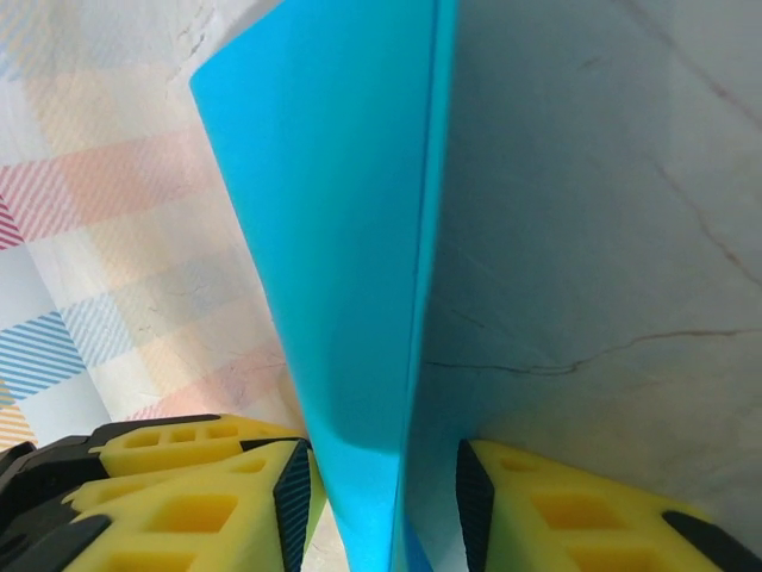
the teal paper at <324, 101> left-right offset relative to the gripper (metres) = 0.010 left
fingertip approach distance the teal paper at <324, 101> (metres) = 0.014
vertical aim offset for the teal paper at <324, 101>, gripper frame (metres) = 0.066 up
